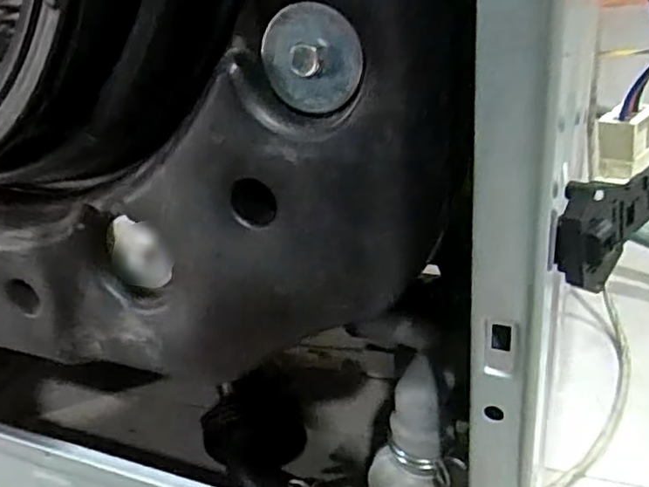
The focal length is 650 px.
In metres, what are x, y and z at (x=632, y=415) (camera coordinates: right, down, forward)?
(0.252, 0.141, 0.554)

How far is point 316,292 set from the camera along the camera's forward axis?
0.290m

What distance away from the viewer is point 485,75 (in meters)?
0.213

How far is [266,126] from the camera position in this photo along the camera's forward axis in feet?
0.860

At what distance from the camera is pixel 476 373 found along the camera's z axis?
0.270m

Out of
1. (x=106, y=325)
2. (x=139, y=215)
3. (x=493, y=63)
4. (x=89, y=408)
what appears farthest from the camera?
(x=89, y=408)

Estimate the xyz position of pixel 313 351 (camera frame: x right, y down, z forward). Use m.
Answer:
(-0.011, 0.103, 0.624)

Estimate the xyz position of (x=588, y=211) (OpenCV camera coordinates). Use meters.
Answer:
(0.104, -0.013, 0.267)

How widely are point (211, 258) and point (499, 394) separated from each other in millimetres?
139

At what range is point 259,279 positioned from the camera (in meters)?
0.298

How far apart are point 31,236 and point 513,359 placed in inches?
9.95

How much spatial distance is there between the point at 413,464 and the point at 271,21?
25.2cm

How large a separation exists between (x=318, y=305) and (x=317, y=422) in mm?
322

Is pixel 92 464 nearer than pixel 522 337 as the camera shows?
No

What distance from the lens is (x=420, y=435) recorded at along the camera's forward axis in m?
0.366

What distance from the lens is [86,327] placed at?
14.20 inches

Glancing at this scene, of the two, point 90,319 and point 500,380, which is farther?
point 90,319

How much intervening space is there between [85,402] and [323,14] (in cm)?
50.3

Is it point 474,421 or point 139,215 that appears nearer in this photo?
point 474,421

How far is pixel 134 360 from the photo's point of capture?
0.360 metres

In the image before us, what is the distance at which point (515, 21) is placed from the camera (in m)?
0.206

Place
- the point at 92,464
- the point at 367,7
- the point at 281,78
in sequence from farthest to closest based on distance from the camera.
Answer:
the point at 92,464
the point at 281,78
the point at 367,7
